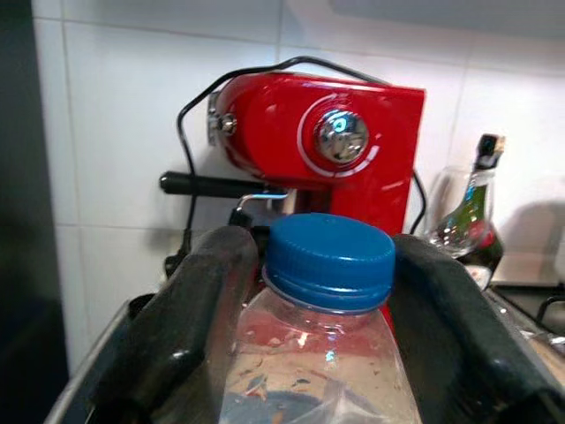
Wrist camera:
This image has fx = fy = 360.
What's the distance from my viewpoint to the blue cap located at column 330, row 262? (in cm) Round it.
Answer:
8 cm.
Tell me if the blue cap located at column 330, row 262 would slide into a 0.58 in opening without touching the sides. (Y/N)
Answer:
N.
